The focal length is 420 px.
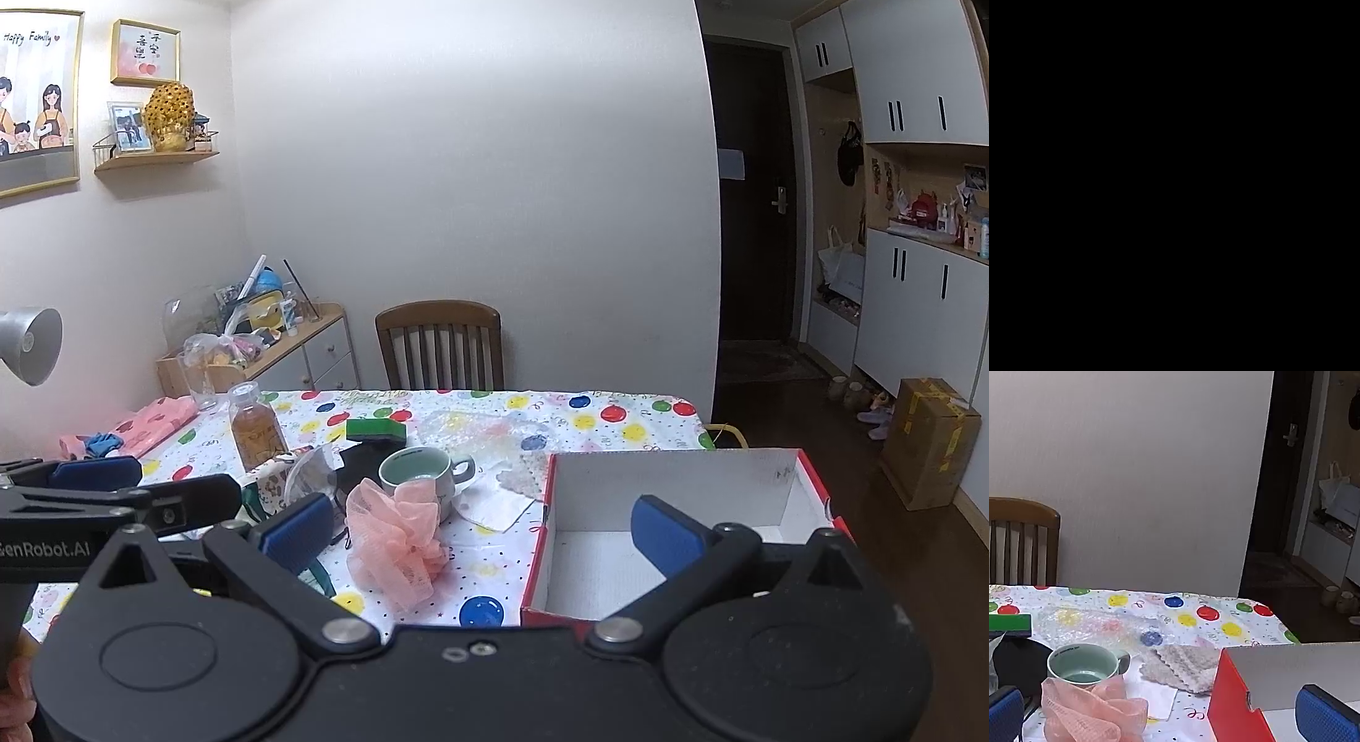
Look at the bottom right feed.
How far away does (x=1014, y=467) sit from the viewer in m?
1.304

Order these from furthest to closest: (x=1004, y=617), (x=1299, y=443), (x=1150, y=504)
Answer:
(x=1299, y=443) → (x=1150, y=504) → (x=1004, y=617)

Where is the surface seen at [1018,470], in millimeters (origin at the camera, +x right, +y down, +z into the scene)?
(-511, -288, 1311)

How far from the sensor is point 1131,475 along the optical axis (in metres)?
1.412

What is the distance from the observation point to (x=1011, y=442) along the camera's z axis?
1.272 m

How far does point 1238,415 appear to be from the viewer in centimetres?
142.4

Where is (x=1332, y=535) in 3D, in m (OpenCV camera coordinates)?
(1.142, -0.164, 2.903)

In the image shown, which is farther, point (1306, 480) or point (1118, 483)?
point (1306, 480)

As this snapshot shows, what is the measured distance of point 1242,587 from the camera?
109.06 inches

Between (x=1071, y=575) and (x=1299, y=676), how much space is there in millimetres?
1101

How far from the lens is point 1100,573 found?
1.510 meters

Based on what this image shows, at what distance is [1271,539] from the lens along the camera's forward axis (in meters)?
3.385

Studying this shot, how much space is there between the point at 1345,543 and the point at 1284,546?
71.0 centimetres

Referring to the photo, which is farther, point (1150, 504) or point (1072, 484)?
point (1150, 504)

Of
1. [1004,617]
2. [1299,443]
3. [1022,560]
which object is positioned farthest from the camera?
[1299,443]

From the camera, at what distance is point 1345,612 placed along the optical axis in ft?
8.403

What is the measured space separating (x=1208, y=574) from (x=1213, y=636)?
0.907 meters

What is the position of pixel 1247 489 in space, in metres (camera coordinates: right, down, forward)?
(0.269, -0.247, 1.529)

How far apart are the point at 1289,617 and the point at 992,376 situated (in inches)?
79.38

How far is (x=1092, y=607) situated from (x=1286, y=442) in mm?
2761

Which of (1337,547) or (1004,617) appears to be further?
(1337,547)

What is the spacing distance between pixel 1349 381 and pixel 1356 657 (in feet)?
9.777

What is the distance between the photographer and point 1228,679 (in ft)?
1.500
